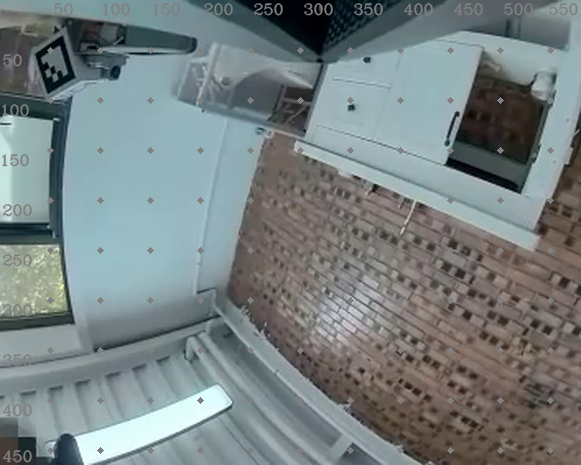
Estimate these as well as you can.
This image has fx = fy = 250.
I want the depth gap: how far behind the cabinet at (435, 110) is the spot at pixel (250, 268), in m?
1.62
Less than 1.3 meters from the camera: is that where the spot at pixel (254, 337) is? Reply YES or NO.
NO.
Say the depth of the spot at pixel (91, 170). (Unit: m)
1.30
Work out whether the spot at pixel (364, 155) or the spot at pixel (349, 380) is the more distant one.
spot at pixel (349, 380)
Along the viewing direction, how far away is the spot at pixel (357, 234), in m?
1.50
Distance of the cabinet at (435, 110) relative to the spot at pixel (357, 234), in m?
0.91
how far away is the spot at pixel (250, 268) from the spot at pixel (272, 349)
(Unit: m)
0.75
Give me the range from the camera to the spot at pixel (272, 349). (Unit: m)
2.21
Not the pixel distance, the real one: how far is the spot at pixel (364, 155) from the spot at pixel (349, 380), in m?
1.58
